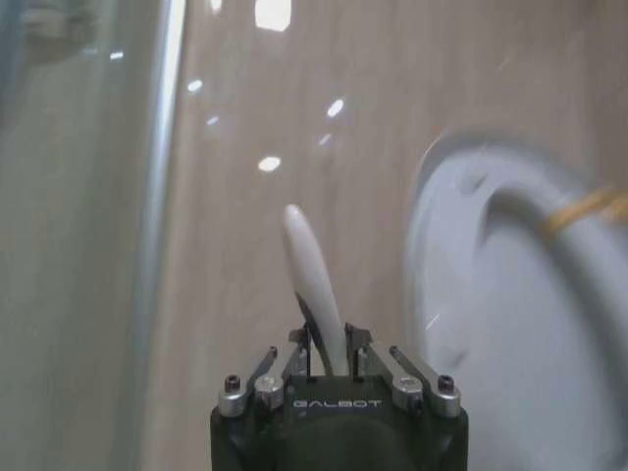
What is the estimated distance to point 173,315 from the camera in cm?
65.0

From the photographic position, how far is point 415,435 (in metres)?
0.108

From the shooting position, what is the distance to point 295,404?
0.119 meters

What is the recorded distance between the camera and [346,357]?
0.588 ft

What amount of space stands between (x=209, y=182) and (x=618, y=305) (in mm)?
708

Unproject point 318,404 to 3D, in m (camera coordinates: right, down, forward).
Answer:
(0.002, 0.046, 0.119)

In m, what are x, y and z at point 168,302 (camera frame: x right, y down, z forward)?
(-0.302, 0.096, 0.654)

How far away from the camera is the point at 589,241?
411 mm

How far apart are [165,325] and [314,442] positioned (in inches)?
24.60

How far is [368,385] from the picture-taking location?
0.130 meters

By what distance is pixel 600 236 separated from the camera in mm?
411

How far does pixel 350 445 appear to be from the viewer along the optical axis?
0.104 meters

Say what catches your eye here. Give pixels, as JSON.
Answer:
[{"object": "handle", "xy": [312, 280]}]
